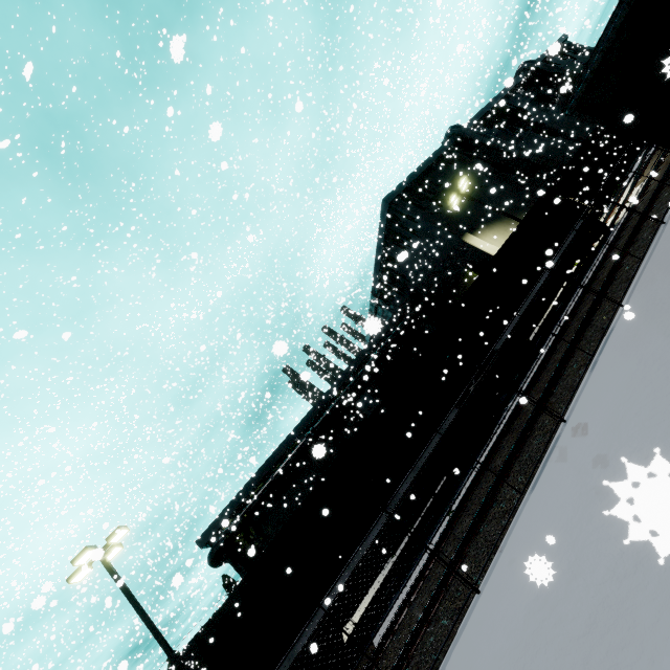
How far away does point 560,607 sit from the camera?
4316mm

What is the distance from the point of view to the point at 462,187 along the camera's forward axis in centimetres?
2609

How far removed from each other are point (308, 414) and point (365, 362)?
25.2ft

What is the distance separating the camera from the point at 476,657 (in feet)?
16.7

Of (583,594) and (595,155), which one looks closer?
(583,594)

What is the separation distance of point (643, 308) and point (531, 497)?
17.5 ft

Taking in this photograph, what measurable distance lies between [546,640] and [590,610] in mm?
667

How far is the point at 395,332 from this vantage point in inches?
1336

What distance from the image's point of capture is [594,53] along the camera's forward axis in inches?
245

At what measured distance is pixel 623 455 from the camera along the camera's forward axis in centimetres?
518

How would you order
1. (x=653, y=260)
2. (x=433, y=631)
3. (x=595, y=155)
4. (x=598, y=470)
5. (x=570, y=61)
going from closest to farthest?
(x=598, y=470), (x=433, y=631), (x=653, y=260), (x=595, y=155), (x=570, y=61)

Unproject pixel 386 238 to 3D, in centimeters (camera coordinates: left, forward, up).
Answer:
(-523, 3381, 977)

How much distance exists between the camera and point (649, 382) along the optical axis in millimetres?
5789

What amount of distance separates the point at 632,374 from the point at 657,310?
229cm

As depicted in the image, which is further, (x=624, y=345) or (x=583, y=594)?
(x=624, y=345)

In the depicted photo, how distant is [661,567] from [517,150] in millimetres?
36720

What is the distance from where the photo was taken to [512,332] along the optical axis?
14.8 m

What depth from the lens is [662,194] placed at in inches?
503

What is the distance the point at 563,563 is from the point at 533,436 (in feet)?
14.0

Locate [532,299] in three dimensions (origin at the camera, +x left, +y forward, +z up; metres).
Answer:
(-9.18, 15.58, 1.63)

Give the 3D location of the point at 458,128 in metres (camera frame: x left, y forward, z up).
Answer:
(-12.30, 33.50, 20.68)

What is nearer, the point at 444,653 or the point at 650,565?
the point at 650,565

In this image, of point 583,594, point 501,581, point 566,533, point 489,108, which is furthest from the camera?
point 489,108
